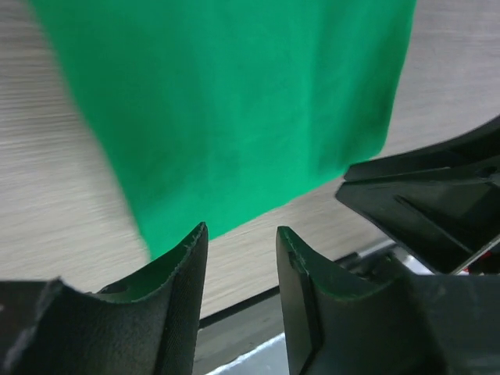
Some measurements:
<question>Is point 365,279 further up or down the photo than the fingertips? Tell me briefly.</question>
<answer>Point 365,279 is further down in the photo.</answer>
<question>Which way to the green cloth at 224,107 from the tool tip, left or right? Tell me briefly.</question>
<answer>To bring the tool in line with the green cloth at 224,107, nudge it left.</answer>
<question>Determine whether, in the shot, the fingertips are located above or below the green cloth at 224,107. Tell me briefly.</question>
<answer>The fingertips appear below the green cloth at 224,107 in the shot.</answer>
